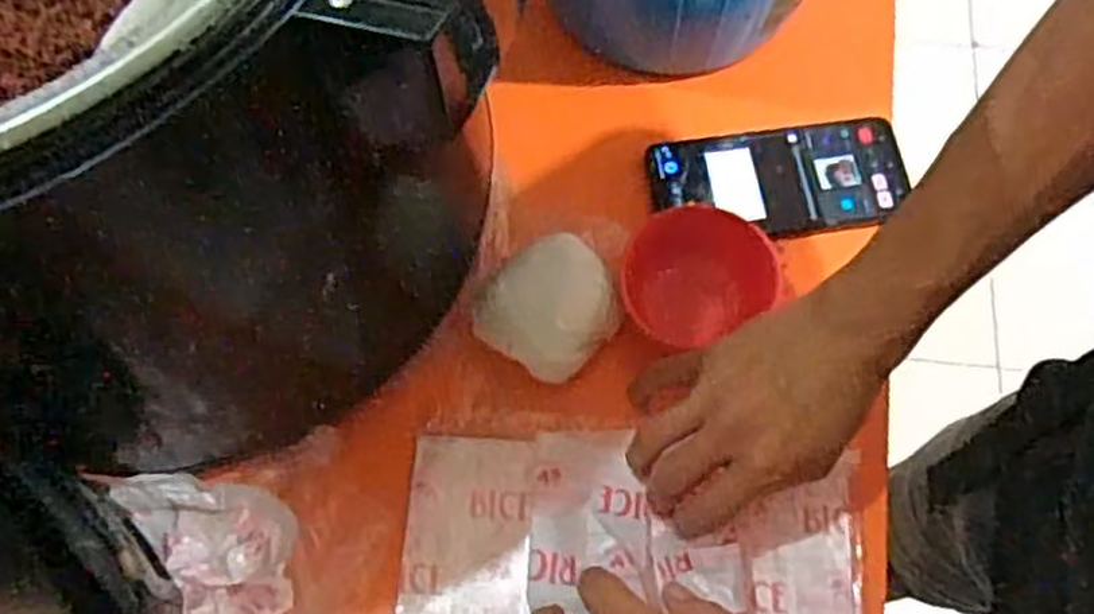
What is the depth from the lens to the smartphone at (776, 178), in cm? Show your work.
Edge pixels: (650, 200), (906, 168)
Actual span across the view ≈ 16.5 cm
Apparent span = √((906 − 650)² + (200 − 168)²) = 258 px
Focal length ≈ 920 px
Distance = focal length × actual span ÷ apparent span = 920 × 16.5 ÷ 258 = 58.8 cm
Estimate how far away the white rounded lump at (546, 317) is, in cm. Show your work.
Edge pixels: (588, 243), (492, 349)
Actual span across the view ≈ 8.3 cm
Apparent span = √((588 − 492)² + (349 − 243)²) = 143 px
Distance = focal length × actual span ÷ apparent span = 920 × 8.3 ÷ 143 = 53.4 cm
